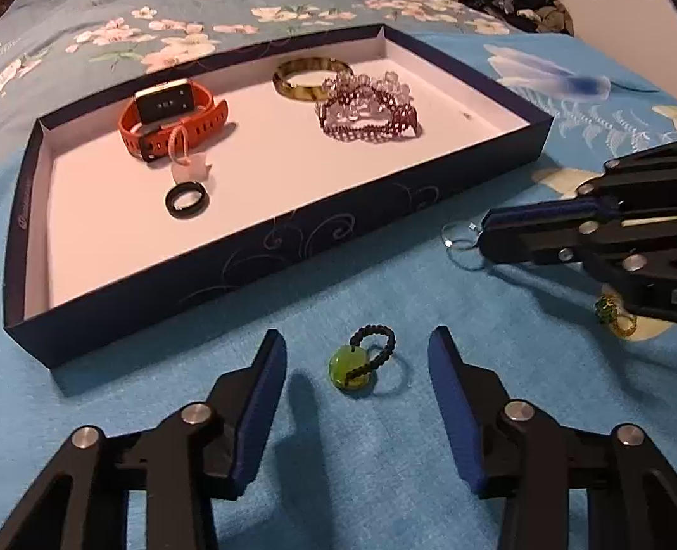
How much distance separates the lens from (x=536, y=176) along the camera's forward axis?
209 millimetres

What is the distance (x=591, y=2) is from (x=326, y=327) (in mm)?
1793

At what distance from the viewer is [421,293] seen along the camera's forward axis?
6.26 inches

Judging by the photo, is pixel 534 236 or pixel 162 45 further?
pixel 162 45

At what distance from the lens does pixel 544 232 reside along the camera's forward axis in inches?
5.40

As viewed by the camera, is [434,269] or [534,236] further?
[434,269]

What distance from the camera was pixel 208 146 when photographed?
21.7cm

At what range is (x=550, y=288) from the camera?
16.0 centimetres

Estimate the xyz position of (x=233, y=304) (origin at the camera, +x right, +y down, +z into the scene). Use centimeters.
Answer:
(-4.2, 1.2, 15.3)

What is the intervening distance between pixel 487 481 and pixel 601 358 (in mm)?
112

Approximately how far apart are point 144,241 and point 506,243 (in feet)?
0.540

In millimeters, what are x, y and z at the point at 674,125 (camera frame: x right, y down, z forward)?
(362, -151, 279)

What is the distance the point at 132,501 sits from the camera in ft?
0.335

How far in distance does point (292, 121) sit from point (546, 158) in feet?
0.552

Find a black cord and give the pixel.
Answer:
[360, 361]

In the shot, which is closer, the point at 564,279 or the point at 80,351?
the point at 80,351

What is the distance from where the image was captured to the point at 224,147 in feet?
0.711

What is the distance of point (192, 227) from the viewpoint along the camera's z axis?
0.582 feet
